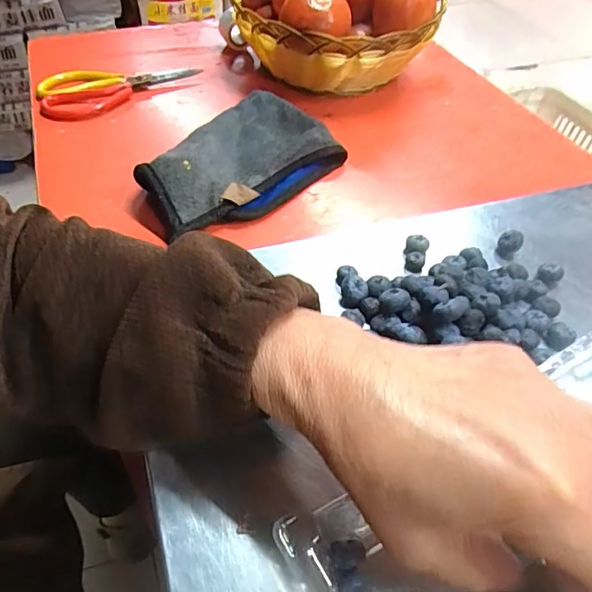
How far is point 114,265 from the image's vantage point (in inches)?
10.03

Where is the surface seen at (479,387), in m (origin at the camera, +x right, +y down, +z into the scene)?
(0.069, 0.035, 0.198)

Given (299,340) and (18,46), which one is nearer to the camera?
(299,340)

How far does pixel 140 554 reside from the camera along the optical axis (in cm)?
85.3

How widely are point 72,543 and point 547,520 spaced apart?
539 mm

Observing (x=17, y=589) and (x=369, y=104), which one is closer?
(x=17, y=589)

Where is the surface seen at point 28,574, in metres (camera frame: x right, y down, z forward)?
(-0.274, 0.285, 0.488)

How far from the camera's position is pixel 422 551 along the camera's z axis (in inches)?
7.44

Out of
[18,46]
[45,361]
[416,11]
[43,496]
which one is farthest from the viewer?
[18,46]

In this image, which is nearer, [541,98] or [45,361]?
[45,361]

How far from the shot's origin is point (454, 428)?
182 mm

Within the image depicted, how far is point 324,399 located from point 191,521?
9.6cm

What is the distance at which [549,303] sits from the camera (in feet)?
1.13

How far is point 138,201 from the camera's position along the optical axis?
48.2 cm

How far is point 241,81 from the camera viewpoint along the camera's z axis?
2.287 ft

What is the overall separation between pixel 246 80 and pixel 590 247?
0.49 meters

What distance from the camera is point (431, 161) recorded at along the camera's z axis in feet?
1.82

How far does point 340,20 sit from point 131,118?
0.27 metres

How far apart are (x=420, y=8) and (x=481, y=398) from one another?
1.730 feet

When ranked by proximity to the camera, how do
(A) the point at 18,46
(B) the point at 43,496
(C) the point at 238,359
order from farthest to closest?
(A) the point at 18,46
(B) the point at 43,496
(C) the point at 238,359

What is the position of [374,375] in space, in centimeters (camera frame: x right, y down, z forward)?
(3.0, 3.1, 19.9)

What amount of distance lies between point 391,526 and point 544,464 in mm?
57

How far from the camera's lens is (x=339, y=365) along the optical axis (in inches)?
8.07
